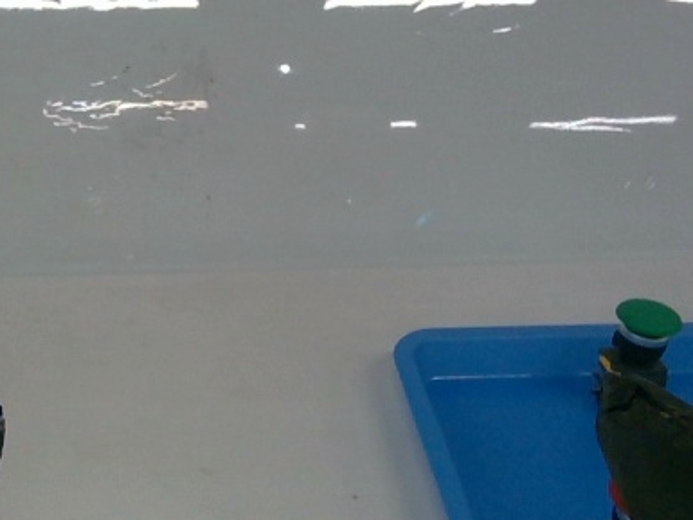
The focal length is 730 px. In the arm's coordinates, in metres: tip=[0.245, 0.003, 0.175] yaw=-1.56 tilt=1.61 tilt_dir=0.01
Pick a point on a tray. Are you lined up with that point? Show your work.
Tray: pixel (497, 429)
Going straight down, the gripper lands: below the image
Gap right in the image ≈ 0.160 m
Gap up in the image ≈ 0.291 m
Image right, in the arm's axes = (cos(yaw), sin(yaw)) = (cos(-1.56), sin(-1.56)) = (0.011, -1.000)
Image up, in the arm's axes = (-sin(yaw), cos(yaw)) = (1.000, 0.011)
Move = gap right × image right + gap up × image up = 0.160 × (0.011, -1.000) + 0.291 × (1.000, 0.011) = (0.293, -0.157) m
New position = tip + move = (0.245, 0.003) + (0.293, -0.157) = (0.538, -0.154) m
Distance to move = √(0.293² + (-0.157)²) = 0.332 m
Lined up (within 0.02 m)? 0.332 ≥ 0.02, so no
